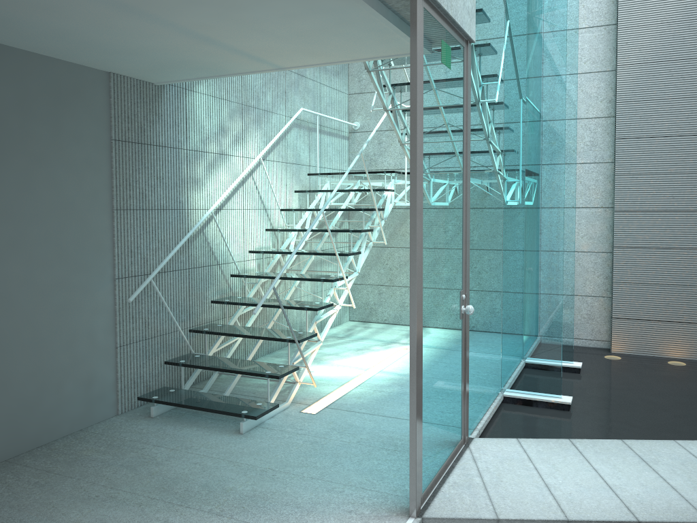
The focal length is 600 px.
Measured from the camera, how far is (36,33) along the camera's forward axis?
271cm

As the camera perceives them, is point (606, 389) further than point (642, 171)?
No

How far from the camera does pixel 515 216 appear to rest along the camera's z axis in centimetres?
391

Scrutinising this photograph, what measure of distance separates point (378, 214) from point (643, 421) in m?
2.26

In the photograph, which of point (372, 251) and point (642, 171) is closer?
point (642, 171)

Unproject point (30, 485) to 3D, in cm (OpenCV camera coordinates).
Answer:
(-140, 108, 266)

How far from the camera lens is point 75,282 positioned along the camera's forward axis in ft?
10.8

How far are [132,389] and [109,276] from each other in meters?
0.72

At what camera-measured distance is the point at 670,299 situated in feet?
16.7

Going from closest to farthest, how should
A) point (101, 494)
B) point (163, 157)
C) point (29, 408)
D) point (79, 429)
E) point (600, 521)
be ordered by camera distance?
point (600, 521), point (101, 494), point (29, 408), point (79, 429), point (163, 157)

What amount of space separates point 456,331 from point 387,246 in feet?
11.2

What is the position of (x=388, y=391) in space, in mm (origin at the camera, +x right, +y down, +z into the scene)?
(269, 1002, 4013)

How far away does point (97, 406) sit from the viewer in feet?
11.3

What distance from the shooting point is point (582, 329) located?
18.2ft

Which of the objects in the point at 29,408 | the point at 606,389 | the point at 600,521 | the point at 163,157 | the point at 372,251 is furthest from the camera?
the point at 372,251

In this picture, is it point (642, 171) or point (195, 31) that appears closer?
point (195, 31)

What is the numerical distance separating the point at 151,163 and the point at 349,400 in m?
1.94

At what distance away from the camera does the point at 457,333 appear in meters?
2.93

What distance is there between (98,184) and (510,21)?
2715 mm

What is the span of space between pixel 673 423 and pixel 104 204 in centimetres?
356

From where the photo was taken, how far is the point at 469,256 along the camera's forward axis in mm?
3129

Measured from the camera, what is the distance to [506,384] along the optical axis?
3.98 metres

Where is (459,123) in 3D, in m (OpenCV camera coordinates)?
(0.53, -0.56, 2.89)
